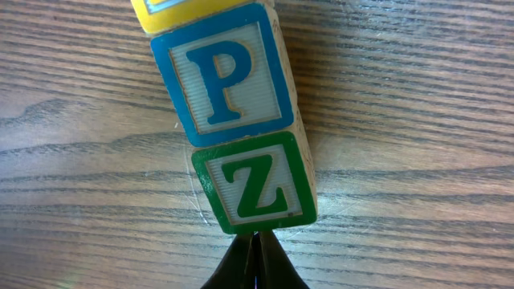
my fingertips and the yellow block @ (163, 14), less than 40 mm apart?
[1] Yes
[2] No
2

